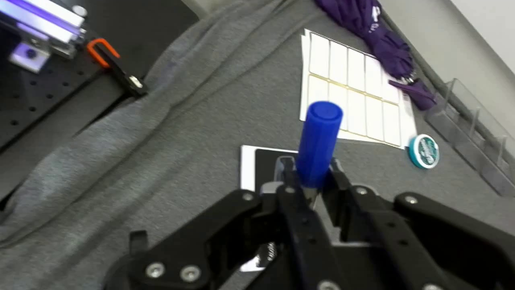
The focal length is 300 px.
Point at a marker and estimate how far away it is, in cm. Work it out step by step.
Pixel: (320, 141)
Edges: (300, 140), (334, 148)
Apparent size = sqrt((334 - 300)^2 + (148 - 140)^2) = 35 px
True size: about 1.7 cm
Depth = focal length * true size / apparent size = 300 * 1.7 / 35 = 14.6 cm
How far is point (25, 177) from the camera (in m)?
0.366
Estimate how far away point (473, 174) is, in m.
0.748
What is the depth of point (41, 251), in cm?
35.6
